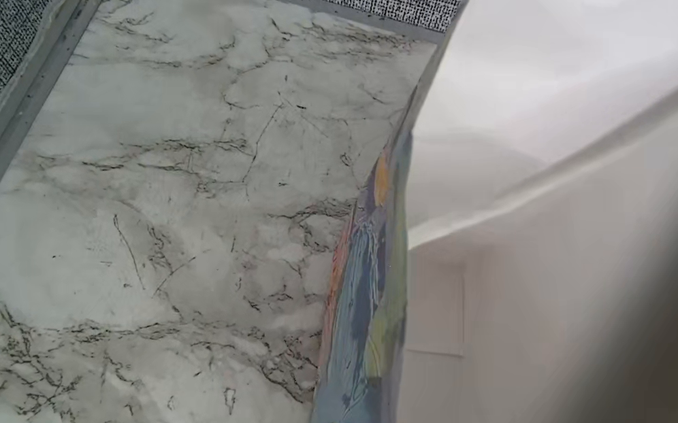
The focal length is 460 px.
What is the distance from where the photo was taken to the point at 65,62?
1.373ft

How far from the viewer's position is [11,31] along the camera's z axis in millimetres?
448

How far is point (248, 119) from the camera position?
407mm

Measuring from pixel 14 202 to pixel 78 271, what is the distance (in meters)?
0.07

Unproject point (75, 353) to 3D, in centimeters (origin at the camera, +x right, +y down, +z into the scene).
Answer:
(-17.7, 9.0, 33.3)

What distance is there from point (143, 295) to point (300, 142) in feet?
0.55

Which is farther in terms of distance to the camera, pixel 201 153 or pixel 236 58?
pixel 236 58

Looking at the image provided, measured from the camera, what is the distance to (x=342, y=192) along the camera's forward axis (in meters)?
0.39

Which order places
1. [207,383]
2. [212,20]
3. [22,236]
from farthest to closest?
[212,20]
[22,236]
[207,383]

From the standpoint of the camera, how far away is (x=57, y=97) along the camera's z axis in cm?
40.0

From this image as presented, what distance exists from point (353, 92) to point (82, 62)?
0.776ft

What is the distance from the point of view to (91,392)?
325 mm

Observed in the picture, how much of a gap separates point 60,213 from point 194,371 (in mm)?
153

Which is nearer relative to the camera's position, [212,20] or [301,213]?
[301,213]

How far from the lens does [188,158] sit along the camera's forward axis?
0.39m

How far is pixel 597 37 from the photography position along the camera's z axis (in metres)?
0.12

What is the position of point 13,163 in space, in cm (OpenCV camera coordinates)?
(-24.7, -3.5, 37.7)

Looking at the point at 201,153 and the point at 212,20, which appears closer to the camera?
the point at 201,153

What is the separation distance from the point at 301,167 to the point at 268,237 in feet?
0.21

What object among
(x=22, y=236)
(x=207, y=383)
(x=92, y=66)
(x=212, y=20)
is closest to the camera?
(x=207, y=383)

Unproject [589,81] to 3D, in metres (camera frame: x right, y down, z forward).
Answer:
(0.083, -0.040, 0.141)

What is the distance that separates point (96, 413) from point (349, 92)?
304mm

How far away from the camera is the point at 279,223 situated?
0.38 meters
